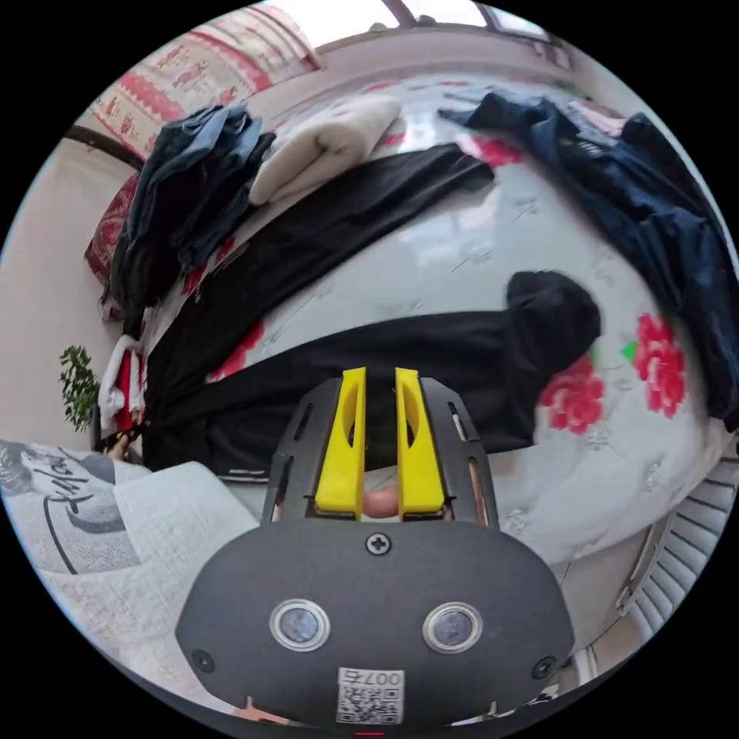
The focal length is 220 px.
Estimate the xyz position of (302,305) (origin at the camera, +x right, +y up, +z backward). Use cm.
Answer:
(-9.4, 10.1, -29.4)

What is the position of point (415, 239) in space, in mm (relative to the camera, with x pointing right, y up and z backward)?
(63, 179, -246)

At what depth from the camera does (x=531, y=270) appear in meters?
0.187

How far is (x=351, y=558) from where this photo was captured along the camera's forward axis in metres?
0.042

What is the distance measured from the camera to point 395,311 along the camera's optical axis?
0.239 metres

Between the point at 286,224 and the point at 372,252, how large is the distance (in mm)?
214

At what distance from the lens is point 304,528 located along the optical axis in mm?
48

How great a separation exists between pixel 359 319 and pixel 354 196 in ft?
0.749

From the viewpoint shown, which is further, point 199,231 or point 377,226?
point 199,231

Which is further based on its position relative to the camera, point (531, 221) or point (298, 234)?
point (298, 234)

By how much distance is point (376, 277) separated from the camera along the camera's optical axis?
0.256 meters

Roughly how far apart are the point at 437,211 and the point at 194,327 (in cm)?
54.0

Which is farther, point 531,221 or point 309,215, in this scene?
point 309,215

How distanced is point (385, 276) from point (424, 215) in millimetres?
116

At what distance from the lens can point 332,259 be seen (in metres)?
0.276

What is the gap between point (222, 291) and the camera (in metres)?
0.378

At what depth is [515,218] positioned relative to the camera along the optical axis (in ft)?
0.653
